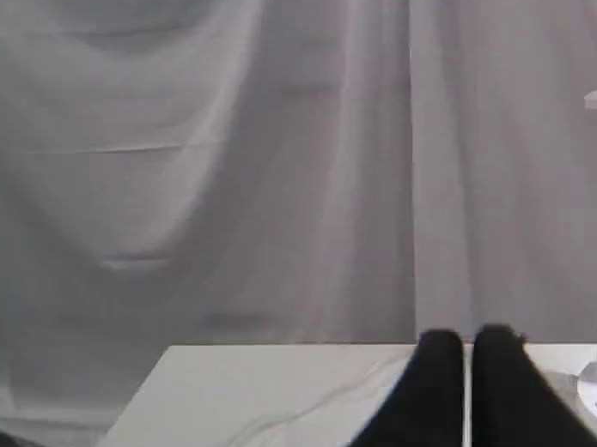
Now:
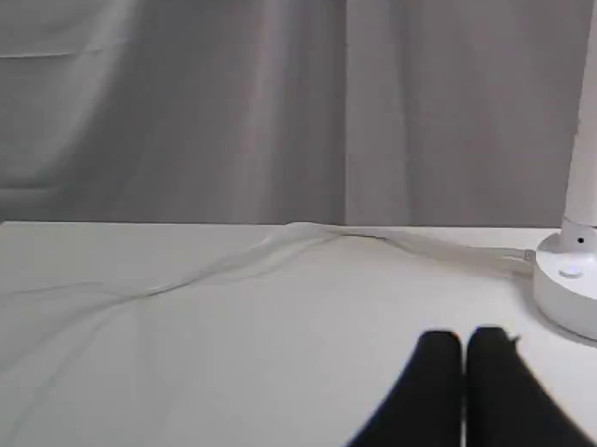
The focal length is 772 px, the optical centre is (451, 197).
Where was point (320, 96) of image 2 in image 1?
[391, 176]
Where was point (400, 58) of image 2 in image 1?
[459, 142]
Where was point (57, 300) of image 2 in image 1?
[226, 423]
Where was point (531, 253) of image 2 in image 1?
[574, 380]
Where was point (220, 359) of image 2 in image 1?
out of view
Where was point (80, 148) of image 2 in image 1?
[187, 224]
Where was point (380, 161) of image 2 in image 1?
[444, 230]
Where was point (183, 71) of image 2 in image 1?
[273, 158]
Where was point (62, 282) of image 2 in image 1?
[226, 406]
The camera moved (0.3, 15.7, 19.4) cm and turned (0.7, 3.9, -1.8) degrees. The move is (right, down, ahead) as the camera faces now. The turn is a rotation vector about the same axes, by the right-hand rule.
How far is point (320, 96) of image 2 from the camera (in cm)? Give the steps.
Match in image 1: (391, 176)
Lens distortion: small
Corrected for the turn = (391, 176) rotated by (-0.7, -3.9, 1.8) degrees = (338, 183)
Shift in y = 183 - 96 = 87 px
Pixels from centre = 183 - 197 = -14 px
Depth = (focal length · move down - pixels from centre · move ahead) / shift = (772 · 15.7 - (-14) · 19.4) / 87 = (12120.4 - (-271.6)) / 87 = 12392 / 87 = 142.4 cm
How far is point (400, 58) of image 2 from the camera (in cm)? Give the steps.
Match in image 1: (459, 142)
Lens distortion: small
Corrected for the turn = (459, 142) rotated by (-0.7, -3.9, 1.8) degrees = (408, 151)
Shift in y = 151 - 58 = 93 px
Pixels from centre = 151 - 197 = -46 px
Depth = (focal length · move down - pixels from centre · move ahead) / shift = (772 · 15.7 - (-46) · 19.4) / 93 = (12120.4 - (-892.4)) / 93 = 13012.8 / 93 = 139.9 cm
